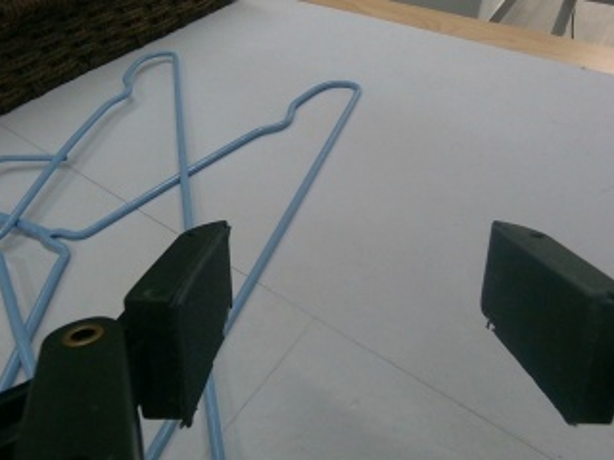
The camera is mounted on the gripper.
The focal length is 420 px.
Along the viewing direction, how far away is the spot at 281,416?
0.160 meters
Along the viewing direction, how far away is the bare sheet at 490,144?
0.263 meters
Along the viewing direction, how far away is the spot at 432,54?
0.345 meters
Along the viewing direction, how far away is the spot at 43,259?
0.220 meters
Along the viewing direction, how far away is the spot at 505,125?
0.275 meters
